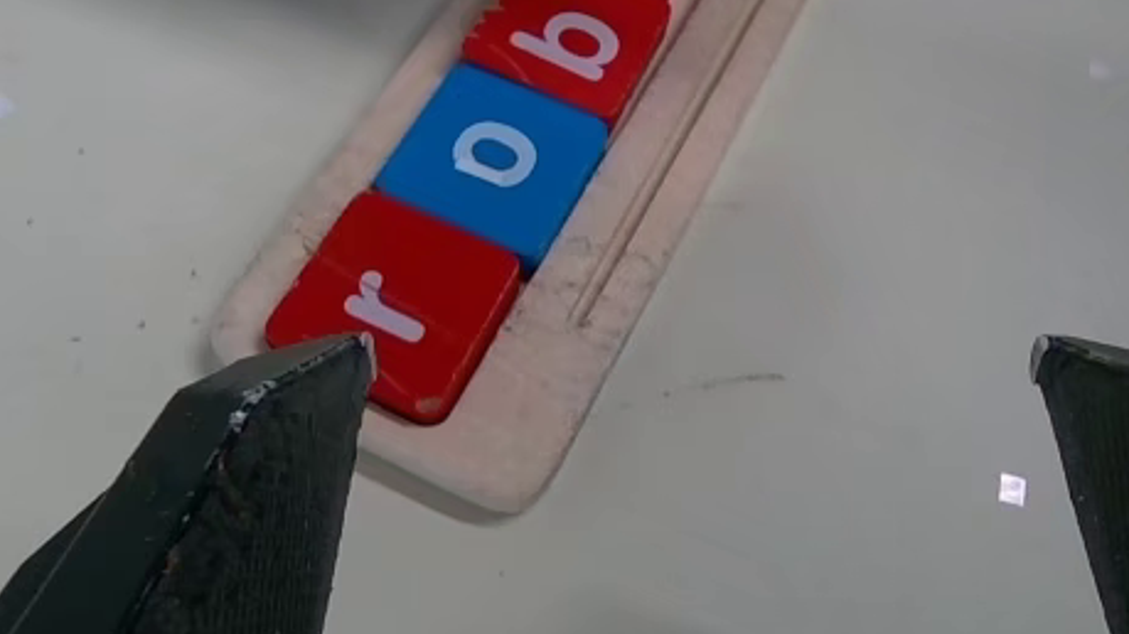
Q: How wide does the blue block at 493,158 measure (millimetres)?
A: Just about 31 millimetres.
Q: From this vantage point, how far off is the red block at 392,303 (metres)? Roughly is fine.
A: Maybe 0.15 metres.
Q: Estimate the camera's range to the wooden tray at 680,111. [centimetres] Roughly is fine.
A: About 18 centimetres from the camera.
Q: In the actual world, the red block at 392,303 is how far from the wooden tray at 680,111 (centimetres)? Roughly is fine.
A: Just about 6 centimetres.
